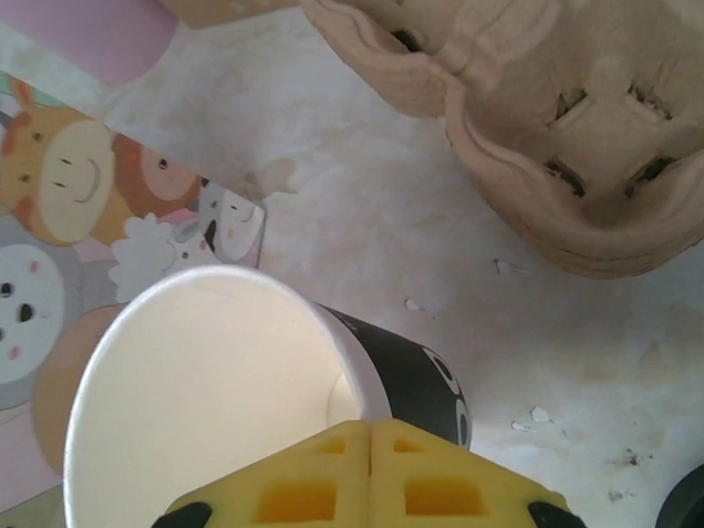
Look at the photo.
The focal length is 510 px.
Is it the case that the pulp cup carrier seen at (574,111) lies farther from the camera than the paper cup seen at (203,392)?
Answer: yes
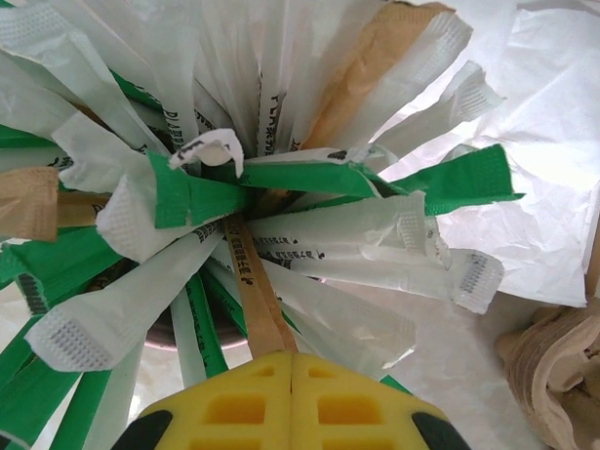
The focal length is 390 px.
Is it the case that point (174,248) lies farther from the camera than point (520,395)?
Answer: no
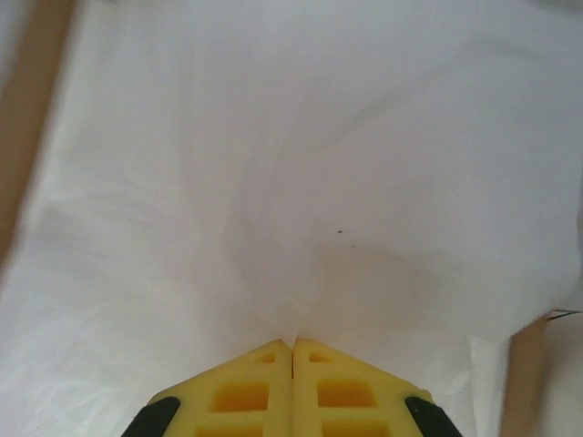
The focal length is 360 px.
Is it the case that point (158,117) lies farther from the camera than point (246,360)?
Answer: yes
